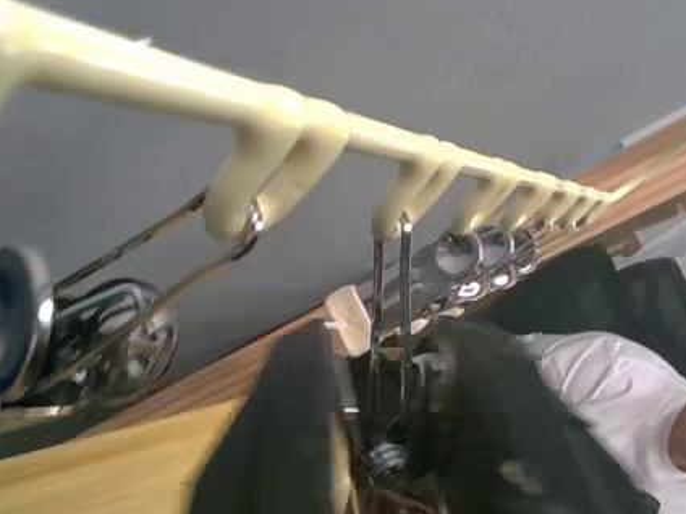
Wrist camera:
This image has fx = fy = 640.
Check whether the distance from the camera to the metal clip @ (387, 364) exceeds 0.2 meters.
no

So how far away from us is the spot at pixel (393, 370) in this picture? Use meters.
0.089 meters

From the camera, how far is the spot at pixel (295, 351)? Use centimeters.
8.0 centimeters

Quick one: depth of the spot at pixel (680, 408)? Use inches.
42.9 inches

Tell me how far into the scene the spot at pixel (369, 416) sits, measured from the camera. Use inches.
3.5 inches

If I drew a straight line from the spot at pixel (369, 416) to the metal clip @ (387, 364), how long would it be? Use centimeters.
0.8 centimeters

